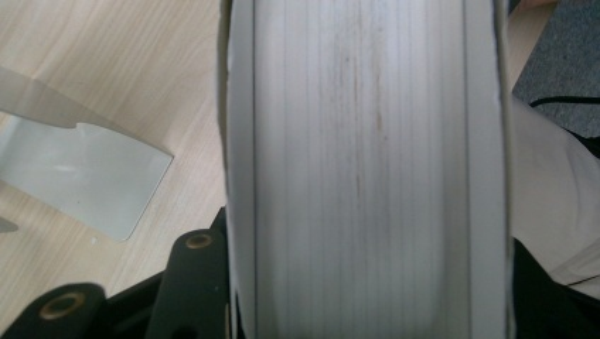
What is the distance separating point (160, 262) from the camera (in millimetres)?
255

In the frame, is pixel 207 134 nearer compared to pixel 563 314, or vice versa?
pixel 563 314

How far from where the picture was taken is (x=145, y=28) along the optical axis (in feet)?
0.860

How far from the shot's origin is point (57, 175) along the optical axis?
25.5 cm

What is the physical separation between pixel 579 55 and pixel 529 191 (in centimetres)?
104.0

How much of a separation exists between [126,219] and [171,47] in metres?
0.152

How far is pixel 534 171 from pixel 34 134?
47.2 centimetres

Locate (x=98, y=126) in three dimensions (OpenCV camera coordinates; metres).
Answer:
(-0.169, -0.036, 0.257)

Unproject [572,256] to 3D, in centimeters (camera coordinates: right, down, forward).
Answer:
(28.8, 9.2, 32.0)

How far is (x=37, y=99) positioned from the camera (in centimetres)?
25.5

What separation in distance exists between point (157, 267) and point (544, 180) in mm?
385

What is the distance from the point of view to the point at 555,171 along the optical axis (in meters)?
0.318

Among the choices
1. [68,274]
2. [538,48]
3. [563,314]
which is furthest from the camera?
[538,48]

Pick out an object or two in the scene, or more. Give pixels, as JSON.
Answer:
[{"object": "white ribbed panel", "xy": [361, 170]}]

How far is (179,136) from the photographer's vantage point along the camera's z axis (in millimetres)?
259

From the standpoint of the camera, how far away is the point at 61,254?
25.3 centimetres

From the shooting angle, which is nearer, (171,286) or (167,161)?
(171,286)

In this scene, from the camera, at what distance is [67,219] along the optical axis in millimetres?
254
